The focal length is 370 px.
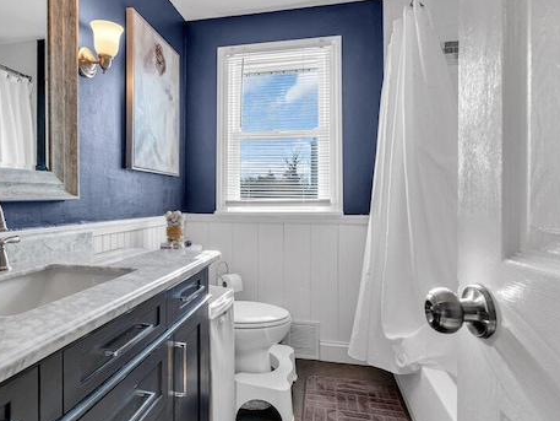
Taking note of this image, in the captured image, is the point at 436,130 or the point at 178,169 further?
the point at 178,169

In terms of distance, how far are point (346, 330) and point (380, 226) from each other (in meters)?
0.85

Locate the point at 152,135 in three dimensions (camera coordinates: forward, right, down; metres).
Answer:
(2.14, -0.77, -0.45)

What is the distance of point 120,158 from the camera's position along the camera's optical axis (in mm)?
1882

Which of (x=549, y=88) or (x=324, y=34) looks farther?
(x=324, y=34)

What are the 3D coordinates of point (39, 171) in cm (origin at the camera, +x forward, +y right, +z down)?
(130, -91, -15)

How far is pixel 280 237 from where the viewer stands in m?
2.67

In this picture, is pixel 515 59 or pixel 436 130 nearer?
pixel 515 59

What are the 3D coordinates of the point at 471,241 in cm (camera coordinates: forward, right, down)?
(59, 28, 5)

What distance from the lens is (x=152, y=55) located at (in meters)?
2.14

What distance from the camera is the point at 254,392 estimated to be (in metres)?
1.90

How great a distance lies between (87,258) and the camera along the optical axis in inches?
54.7

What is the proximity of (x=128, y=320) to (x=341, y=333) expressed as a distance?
79.3 inches

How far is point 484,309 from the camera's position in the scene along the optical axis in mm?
510

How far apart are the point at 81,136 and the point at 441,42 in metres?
2.26

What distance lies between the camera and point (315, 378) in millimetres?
2396

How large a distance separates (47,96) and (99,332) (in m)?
1.05

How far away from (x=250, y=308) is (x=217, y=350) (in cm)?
62

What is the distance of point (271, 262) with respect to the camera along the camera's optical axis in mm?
2682

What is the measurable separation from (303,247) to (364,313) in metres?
0.64

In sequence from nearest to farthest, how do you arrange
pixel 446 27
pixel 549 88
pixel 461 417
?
pixel 549 88 < pixel 461 417 < pixel 446 27

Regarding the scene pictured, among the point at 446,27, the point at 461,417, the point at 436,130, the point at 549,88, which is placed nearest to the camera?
the point at 549,88

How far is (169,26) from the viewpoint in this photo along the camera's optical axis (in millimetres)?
2461
